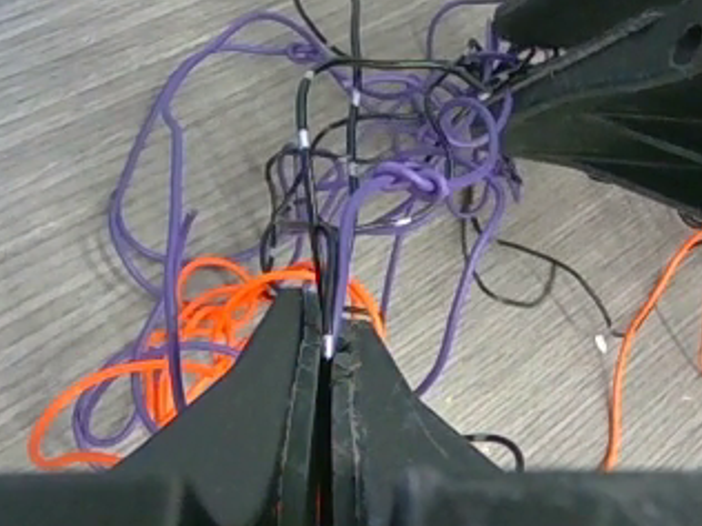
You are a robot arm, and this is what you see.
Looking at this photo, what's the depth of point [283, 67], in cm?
28.7 cm
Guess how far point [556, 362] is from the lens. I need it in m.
0.303 m
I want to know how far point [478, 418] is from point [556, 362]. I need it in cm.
3.5 cm
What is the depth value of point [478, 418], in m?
0.287 m
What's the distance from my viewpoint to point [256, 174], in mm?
275 mm
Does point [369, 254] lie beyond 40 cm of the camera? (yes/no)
no
